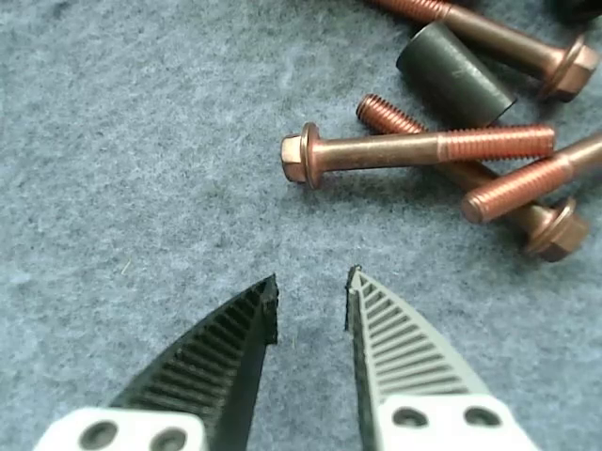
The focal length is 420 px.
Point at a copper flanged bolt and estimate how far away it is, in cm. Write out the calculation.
Location: (308, 155)
Edges: (281, 155), (524, 157)
Size in the image = √((524 - 281)² + (157 - 155)²) = 243 px
Physical size ≈ 6.8 cm
Depth = focal length × physical size / size in the image = 420 × 6.8 / 243 = 11.8 cm
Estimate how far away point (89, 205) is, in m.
0.15
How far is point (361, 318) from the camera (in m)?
0.11
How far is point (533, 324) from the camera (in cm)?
12.9
